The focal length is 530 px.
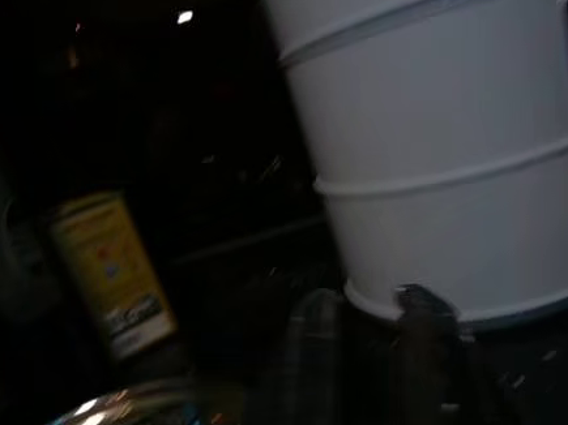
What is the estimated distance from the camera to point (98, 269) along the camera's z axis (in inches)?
18.46

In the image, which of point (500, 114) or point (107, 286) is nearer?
point (500, 114)

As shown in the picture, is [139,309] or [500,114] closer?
[500,114]

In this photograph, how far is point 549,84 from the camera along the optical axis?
1.061ft

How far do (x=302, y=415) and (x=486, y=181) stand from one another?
11.56 inches

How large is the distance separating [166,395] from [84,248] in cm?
21.4

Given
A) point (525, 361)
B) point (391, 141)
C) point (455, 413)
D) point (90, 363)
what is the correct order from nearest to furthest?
point (455, 413) → point (525, 361) → point (391, 141) → point (90, 363)

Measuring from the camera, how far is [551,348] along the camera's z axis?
29.9 cm

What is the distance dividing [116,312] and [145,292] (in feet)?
0.097

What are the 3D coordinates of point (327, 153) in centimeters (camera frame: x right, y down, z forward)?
(3.3, -4.4, 39.8)

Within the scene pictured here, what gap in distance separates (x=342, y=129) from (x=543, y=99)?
0.432 feet

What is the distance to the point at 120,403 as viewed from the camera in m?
0.291

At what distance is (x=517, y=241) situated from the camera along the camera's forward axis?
33.8cm

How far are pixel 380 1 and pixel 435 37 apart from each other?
4.0cm

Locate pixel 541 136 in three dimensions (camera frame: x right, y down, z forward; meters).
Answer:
(0.162, -0.048, 0.326)

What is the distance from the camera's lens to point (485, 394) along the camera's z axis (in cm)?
7.5

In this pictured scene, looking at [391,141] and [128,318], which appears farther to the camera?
[128,318]

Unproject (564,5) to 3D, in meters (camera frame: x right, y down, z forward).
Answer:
(0.173, -0.128, 0.321)

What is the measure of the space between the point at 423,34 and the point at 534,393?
8.55 inches

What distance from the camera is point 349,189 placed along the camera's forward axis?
1.268 feet

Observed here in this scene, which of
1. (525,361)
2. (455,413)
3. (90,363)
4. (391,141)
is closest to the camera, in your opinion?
(455,413)

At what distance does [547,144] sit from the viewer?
1.071 ft

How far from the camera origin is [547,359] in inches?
11.46
